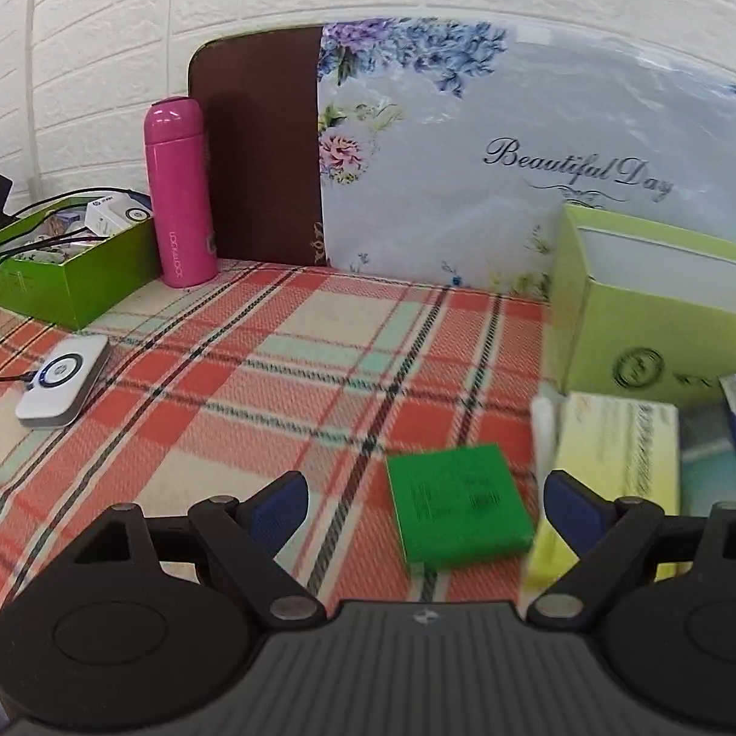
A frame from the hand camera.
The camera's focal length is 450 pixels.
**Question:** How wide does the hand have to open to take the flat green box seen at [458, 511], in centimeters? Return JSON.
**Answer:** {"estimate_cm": 6.0}

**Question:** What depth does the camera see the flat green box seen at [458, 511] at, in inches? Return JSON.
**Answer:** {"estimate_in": 7.7}

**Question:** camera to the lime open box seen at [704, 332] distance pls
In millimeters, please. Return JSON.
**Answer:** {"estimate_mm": 239}

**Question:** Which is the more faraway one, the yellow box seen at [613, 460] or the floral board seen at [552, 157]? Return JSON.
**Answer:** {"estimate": "floral board"}

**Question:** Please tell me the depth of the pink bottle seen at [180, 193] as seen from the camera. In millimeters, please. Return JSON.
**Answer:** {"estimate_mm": 366}

